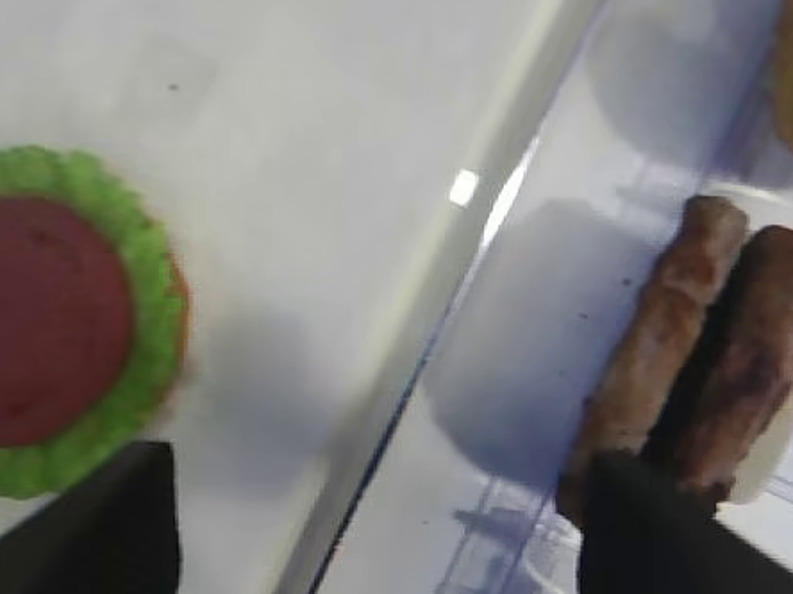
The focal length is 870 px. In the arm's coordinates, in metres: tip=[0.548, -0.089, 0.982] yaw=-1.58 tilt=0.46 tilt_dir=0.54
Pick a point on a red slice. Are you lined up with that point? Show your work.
Red slice: pixel (8, 295)
Where the gripper would land: (513, 392)
Offset right in the image: about -0.158 m
Offset up in the image: about 0.030 m
Image right, in the arm's axes = (cos(yaw), sin(yaw)) = (cos(-1.58), sin(-1.58)) = (-0.009, -1.000)
Image up, in the arm's axes = (-sin(yaw), cos(yaw)) = (1.000, -0.009)
Move = offset right * image right + offset up * image up = -0.158 * (-0.009, -1.000) + 0.030 * (1.000, -0.009) = (0.031, 0.158) m
New position = tip + move = (0.548, -0.089) + (0.031, 0.158) = (0.579, 0.069) m
Distance to move = sqrt(0.031^2 + 0.158^2) = 0.161 m
Lined up (within 0.02 m)? 0.161 >= 0.02, so no
